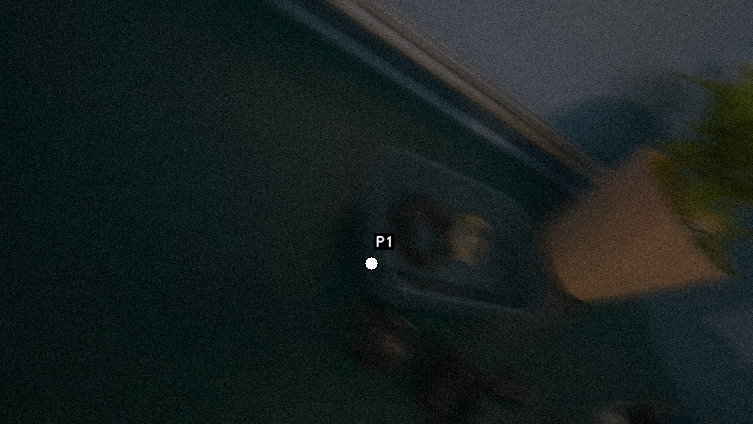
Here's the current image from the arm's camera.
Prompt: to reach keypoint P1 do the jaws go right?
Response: no

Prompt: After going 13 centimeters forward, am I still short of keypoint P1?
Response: yes

